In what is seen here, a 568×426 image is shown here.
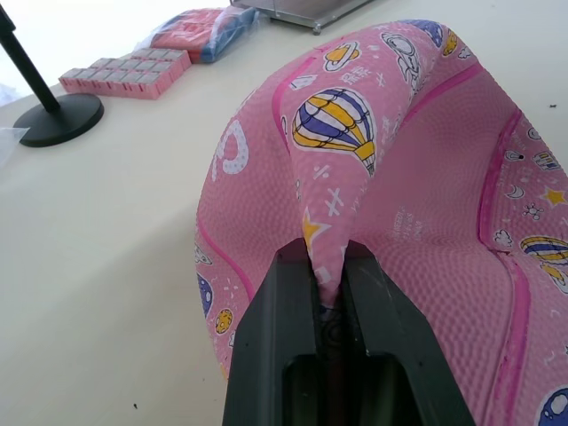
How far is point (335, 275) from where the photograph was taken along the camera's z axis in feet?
0.23

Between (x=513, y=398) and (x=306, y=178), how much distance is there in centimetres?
8.1

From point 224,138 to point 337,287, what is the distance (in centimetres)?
6.9

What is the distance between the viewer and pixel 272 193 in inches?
4.39

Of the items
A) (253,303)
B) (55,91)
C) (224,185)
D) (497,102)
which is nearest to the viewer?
(253,303)

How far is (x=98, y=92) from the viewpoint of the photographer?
43.2cm

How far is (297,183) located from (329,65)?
0.04 metres

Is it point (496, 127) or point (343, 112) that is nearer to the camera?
point (343, 112)

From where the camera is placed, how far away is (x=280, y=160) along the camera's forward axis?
0.348ft

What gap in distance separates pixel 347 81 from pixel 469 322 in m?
0.08

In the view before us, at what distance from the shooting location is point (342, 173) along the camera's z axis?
7.6cm

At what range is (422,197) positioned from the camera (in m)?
0.15

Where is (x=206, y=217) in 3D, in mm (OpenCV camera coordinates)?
(-29, 1, 125)

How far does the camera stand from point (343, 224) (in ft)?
0.24

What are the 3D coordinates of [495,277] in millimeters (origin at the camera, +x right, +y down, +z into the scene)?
(70, 21, 118)

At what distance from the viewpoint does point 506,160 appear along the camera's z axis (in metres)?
0.16

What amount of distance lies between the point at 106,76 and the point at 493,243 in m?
0.46

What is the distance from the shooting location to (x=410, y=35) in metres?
0.10

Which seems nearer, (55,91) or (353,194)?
(353,194)

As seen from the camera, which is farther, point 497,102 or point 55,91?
point 55,91

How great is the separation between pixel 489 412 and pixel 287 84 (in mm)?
102

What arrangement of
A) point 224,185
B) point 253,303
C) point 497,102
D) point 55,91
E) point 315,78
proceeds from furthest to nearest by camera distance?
point 55,91, point 497,102, point 224,185, point 315,78, point 253,303

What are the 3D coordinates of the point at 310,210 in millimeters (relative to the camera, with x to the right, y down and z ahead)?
(5, -1, 74)
